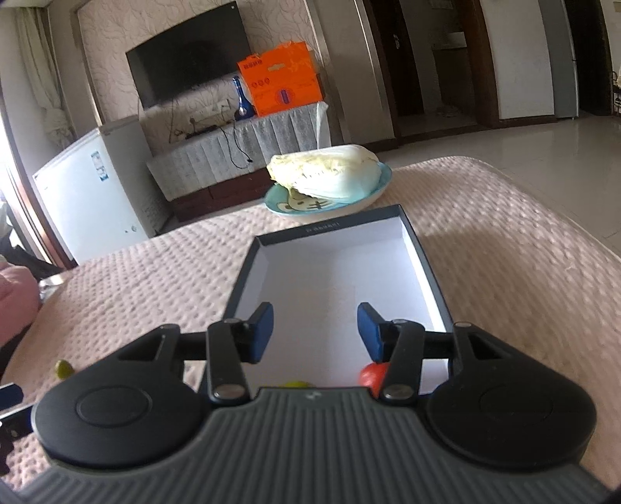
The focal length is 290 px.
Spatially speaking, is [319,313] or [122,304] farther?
[122,304]

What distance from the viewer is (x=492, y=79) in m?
1.827

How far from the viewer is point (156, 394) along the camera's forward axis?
0.163ft

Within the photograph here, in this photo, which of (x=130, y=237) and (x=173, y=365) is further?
(x=130, y=237)

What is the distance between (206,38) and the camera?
5.116 ft

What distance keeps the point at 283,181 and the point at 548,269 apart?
0.409 m

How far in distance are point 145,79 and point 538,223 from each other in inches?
93.53

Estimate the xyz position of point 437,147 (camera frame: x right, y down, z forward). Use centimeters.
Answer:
(95.6, -71.3, 203.5)

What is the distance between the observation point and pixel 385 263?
298 mm

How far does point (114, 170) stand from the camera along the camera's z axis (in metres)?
1.443

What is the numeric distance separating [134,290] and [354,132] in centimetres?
196.7

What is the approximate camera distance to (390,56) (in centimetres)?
272.1

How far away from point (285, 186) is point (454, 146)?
1.954 metres

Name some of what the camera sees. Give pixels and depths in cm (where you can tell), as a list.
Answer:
- Chinese cabbage (326, 174): 40.3 cm
- red fruit (372, 374)
- box (427, 271): 22.3 cm

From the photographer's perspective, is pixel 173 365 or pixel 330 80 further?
pixel 330 80

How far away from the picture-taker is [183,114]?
1903 millimetres

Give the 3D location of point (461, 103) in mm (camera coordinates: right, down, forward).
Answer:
(1593, -1463, 2593)

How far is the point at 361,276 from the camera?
0.958 feet
